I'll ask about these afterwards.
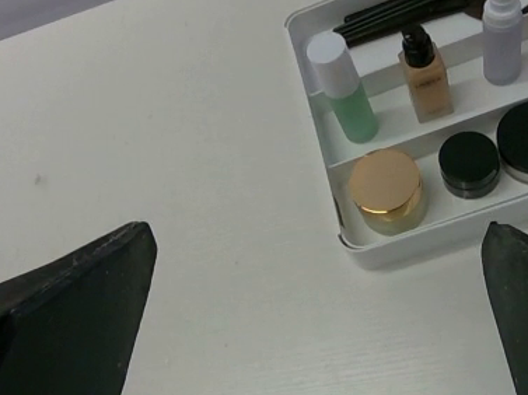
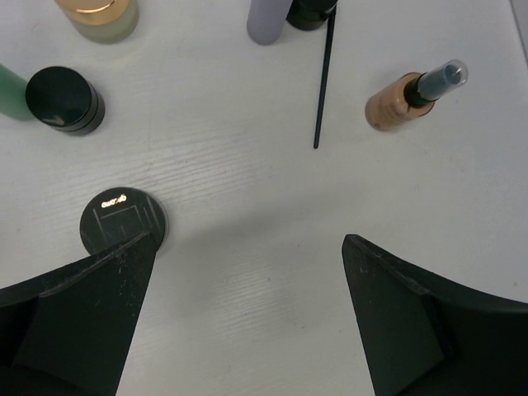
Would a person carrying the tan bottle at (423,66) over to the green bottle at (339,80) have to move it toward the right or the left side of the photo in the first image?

Left

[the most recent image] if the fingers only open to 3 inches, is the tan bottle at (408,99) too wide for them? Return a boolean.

False

